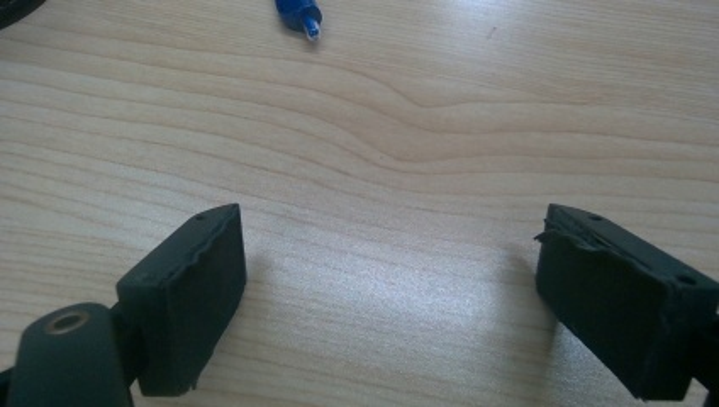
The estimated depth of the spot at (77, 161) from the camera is 12.3 centimeters.
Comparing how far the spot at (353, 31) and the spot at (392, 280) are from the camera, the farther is the spot at (353, 31).
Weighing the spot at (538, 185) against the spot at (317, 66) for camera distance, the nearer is the spot at (538, 185).
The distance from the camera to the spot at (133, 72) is 14.3 centimeters.
